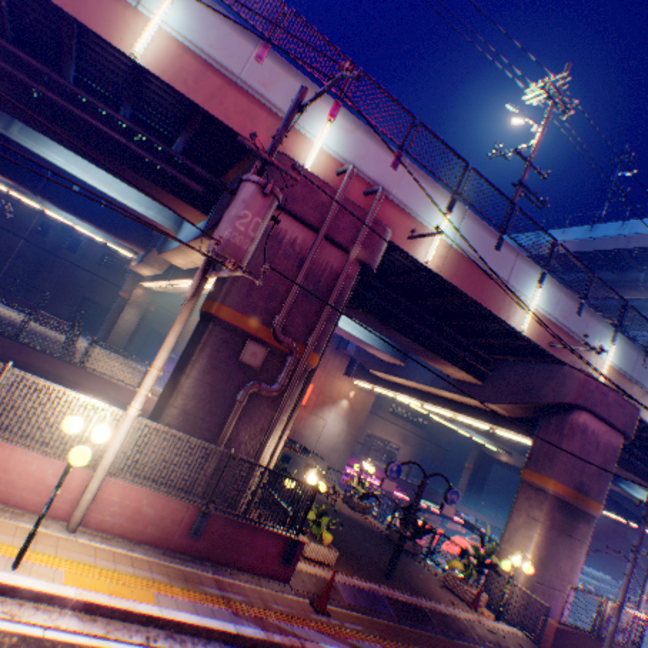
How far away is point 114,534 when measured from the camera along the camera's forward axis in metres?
8.89

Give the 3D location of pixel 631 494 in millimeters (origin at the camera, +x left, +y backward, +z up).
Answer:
(-23234, -37157, -12744)

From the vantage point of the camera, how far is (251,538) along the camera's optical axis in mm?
10264

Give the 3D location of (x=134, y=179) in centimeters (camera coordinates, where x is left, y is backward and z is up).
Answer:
(619, -1426, 476)

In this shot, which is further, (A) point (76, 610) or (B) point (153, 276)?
(B) point (153, 276)

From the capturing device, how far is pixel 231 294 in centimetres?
1113

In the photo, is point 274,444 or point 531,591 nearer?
point 274,444

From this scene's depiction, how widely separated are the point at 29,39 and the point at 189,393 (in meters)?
10.7

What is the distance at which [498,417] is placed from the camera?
21439 mm

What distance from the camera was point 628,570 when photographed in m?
15.4

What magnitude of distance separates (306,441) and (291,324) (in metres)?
21.7

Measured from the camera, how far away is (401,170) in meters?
14.1

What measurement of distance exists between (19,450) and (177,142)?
948 cm

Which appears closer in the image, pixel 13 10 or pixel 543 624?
pixel 13 10

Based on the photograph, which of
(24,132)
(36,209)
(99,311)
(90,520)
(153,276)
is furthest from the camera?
(99,311)

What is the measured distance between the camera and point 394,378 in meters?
27.1

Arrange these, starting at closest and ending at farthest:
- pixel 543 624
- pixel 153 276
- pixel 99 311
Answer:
pixel 543 624
pixel 153 276
pixel 99 311

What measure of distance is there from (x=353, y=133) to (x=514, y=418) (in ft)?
47.2

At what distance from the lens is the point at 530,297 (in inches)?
677

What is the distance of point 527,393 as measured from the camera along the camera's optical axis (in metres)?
19.1

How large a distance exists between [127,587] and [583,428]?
16.5m

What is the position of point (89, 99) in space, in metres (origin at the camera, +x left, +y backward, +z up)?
(6.84, -12.48, 6.57)

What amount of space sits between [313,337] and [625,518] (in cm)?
4666
